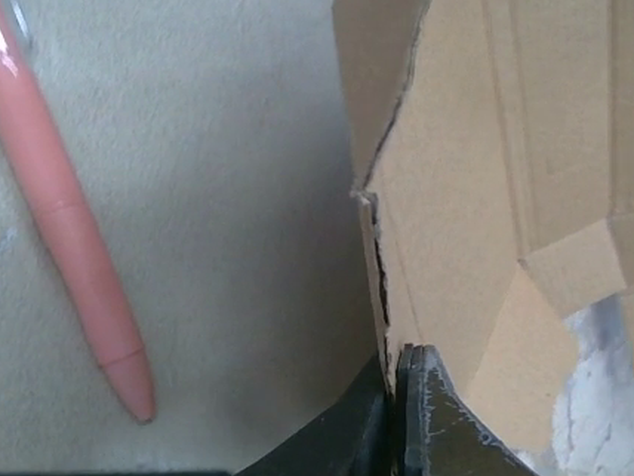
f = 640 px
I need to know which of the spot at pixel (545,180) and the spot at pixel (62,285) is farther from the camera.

the spot at pixel (545,180)

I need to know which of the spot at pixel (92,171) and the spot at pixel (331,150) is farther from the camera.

the spot at pixel (331,150)

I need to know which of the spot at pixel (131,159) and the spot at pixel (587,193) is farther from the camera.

the spot at pixel (587,193)

